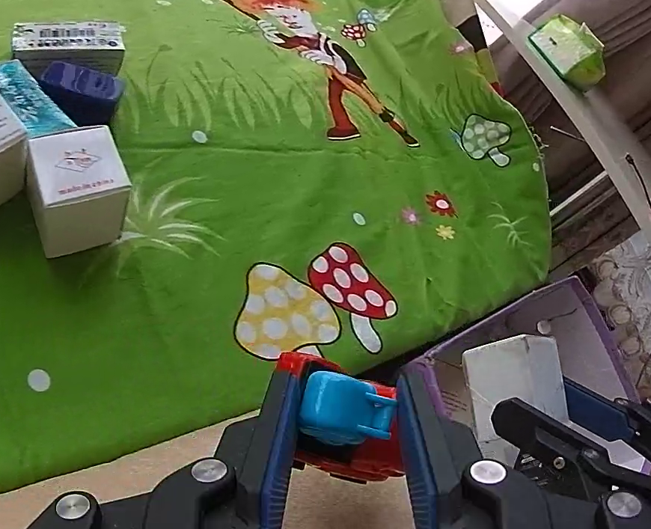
### How much distance separates the camera from point (x=201, y=60) (centimetres)?
32.2 cm

### Compute the depth of point (x=352, y=361) in camera coordinates. (in centimetres)
25.5 cm

### Say the depth of point (x=215, y=476). (in centimetres)
7.6 cm

### Give the depth of point (x=581, y=161) relative to the camera. (in centimetres)
122.1 cm

### What's the distance to point (x=617, y=309) from the camera position (centimetres)?
154.7 cm

### distance from camera to point (x=444, y=323) (centimetres)?
31.0 cm

### Tell me how far into the scene point (x=632, y=302) sits, measured from the camera. (in centimetres)
150.0 cm

### What distance separates point (x=201, y=60) from point (x=617, y=309) (centimetres)?
177.2 cm

